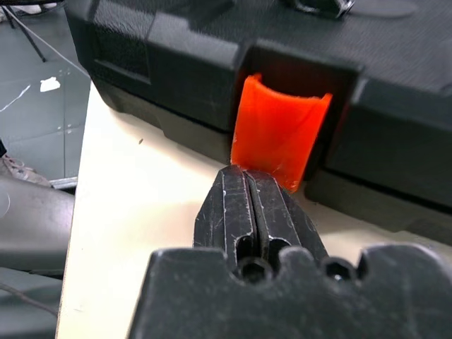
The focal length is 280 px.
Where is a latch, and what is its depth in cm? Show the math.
Location: (280, 134)
Edge pixels: (236, 118), (313, 143)
Size in pixels = sqrt((313 - 236)**2 + (143 - 118)**2) = 81 px
Real size ~ 2.6 cm
Depth = focal length * real size / size in pixels = 280 * 2.6 / 81 = 9.0 cm
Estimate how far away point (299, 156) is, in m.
0.090
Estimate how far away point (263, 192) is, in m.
0.075
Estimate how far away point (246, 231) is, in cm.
6.2
